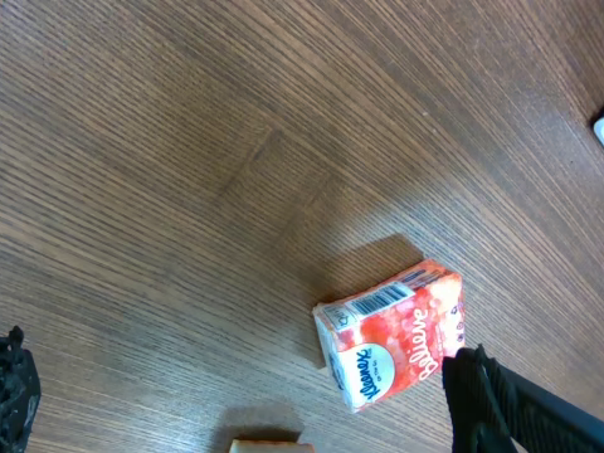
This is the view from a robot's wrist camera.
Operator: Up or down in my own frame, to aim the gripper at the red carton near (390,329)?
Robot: Down.
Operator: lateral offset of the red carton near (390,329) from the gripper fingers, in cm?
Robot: 7 cm right.
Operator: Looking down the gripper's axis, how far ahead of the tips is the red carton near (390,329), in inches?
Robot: Roughly 3 in.
